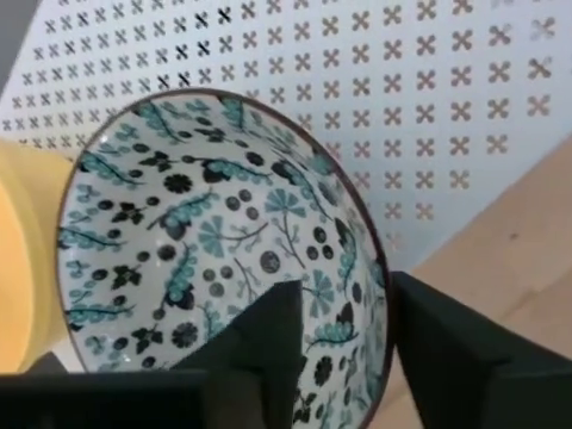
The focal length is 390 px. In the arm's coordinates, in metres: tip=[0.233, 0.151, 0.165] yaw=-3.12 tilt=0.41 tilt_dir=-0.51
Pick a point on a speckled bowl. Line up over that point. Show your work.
Speckled bowl: at (213, 210)
Spot straight below the gripper: (349, 277)
Offset right in the picture: about -0.051 m
Offset up in the picture: about 0.018 m
Picture right, in the arm's axes = (cos(yaw), sin(yaw)) = (cos(-3.12), sin(-3.12)) = (-1.000, -0.022)
Picture up, in the arm's axes = (-sin(yaw), cos(yaw)) = (0.022, -1.000)
Move = offset right * picture right + offset up * picture up = -0.051 * (-1.000, -0.022) + 0.018 * (0.022, -1.000) = (0.051, -0.017) m
Goal = tip + move = (0.233, 0.151) + (0.051, -0.017) = (0.284, 0.134) m
Distance to move = sqrt(0.051^2 + (-0.017)^2) = 0.054 m
Already lined up (within 0.02 m)? 0.054 >= 0.02, so no
